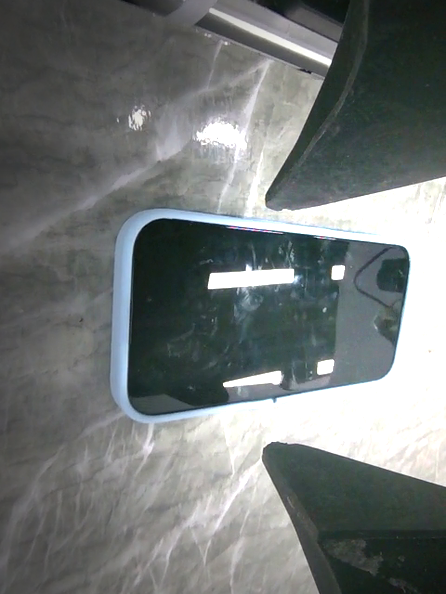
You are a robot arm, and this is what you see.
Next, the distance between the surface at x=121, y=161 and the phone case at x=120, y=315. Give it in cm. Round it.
5 centimetres.
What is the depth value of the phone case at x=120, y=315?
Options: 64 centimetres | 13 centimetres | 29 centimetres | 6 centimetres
13 centimetres
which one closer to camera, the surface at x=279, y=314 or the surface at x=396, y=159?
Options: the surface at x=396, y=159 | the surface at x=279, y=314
the surface at x=396, y=159
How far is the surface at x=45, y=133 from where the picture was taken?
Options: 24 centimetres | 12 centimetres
12 centimetres
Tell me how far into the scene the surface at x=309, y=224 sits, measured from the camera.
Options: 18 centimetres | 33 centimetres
18 centimetres
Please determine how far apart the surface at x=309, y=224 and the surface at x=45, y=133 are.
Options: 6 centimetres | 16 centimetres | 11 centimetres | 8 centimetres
11 centimetres
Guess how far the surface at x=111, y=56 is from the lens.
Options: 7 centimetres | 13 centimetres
13 centimetres
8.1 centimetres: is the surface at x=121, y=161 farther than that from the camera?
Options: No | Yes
Yes
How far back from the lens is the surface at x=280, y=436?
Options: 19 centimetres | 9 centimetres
19 centimetres
